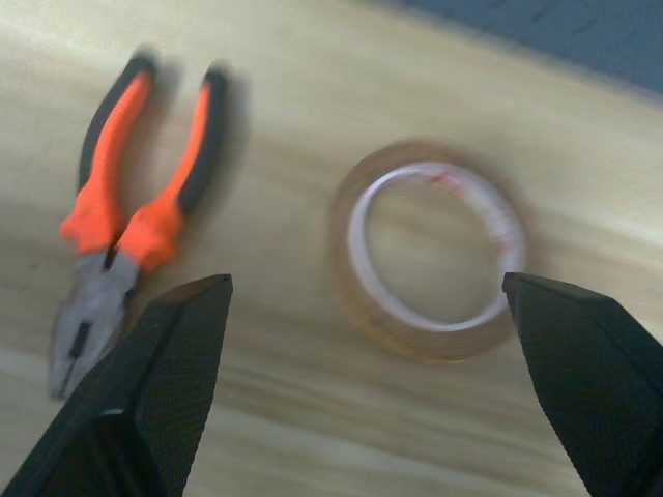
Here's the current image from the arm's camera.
### If I'm looking through this camera, how far away is the pliers at (152, 231)?
A: 14.2 cm B: 6.7 cm C: 3.1 cm
A

### How far away does the surface at (39, 234) sit from the point where this was shot?
A: 30.7 cm B: 14.8 cm
B

### Does the surface at (532, 300) or the surface at (228, 228) sit farther from the camera?
A: the surface at (228, 228) B: the surface at (532, 300)
A

### From where this photo was taken, how far away is the tape at (426, 337)?
A: 15.9 cm B: 33.7 cm C: 23.1 cm D: 10.9 cm
A

### Could you check if the surface at (276, 242) is closer to the camera than 10 cm?
A: No B: Yes
A

### How far away does the surface at (201, 198) sit from the point where this was shot?
A: 25.4 cm B: 16.2 cm
B

### How far away from the viewer does the surface at (581, 472) sit?
A: 7.3 cm B: 32.0 cm C: 15.3 cm
A

### Estimate the camera's range to the surface at (86, 237).
A: 13.9 cm B: 8.5 cm C: 5.2 cm D: 3.2 cm
A

